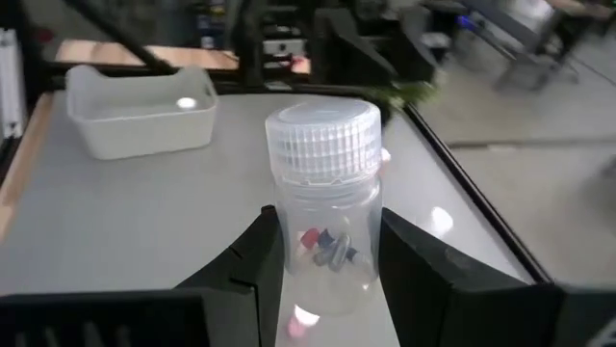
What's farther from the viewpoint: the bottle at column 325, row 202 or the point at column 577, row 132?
The point at column 577, row 132

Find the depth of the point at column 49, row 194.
39.9 centimeters

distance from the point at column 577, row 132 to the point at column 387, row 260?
346.1 centimeters

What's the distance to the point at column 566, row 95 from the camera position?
310.8 centimeters

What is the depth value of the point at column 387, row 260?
9.0 centimeters

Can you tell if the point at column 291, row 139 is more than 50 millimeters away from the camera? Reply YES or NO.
YES

